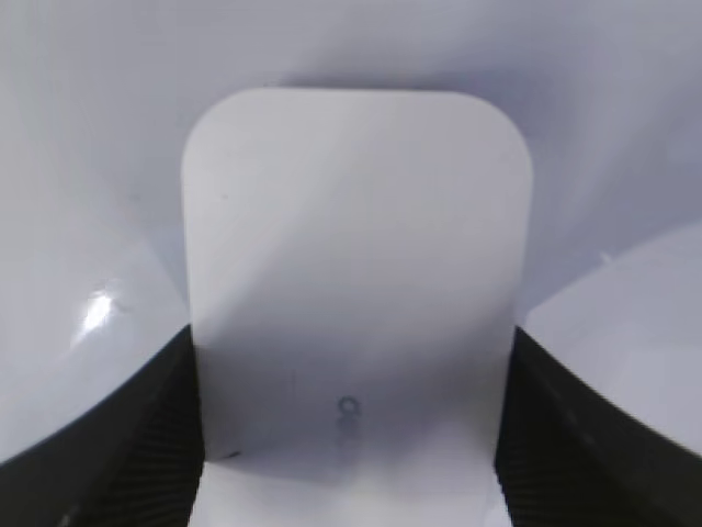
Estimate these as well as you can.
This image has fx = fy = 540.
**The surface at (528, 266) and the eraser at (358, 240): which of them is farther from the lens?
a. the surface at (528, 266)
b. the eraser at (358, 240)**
a.

